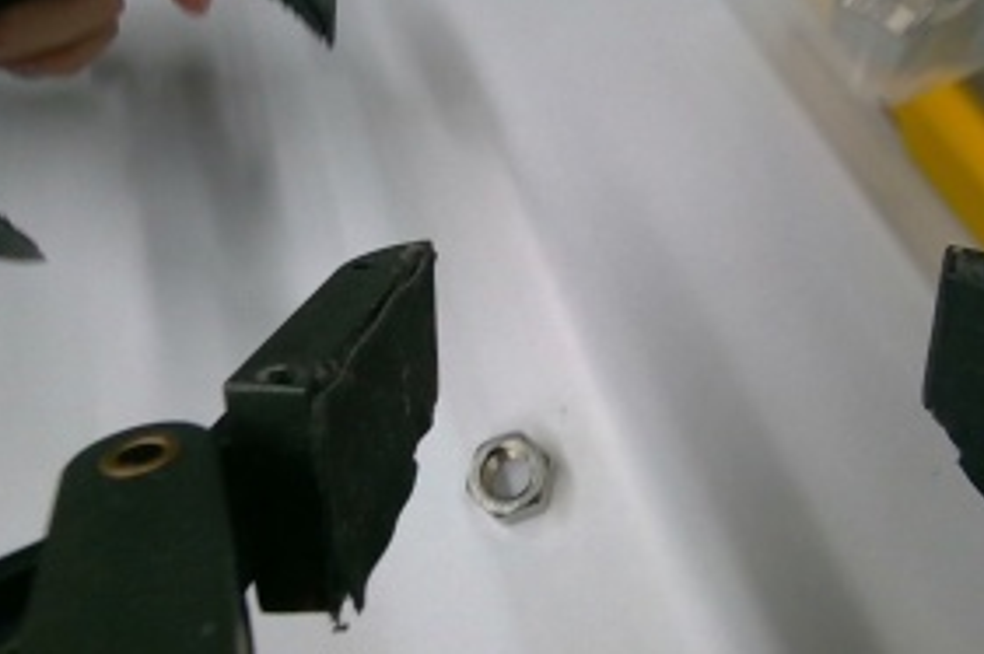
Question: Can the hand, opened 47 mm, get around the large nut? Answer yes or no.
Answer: Yes.

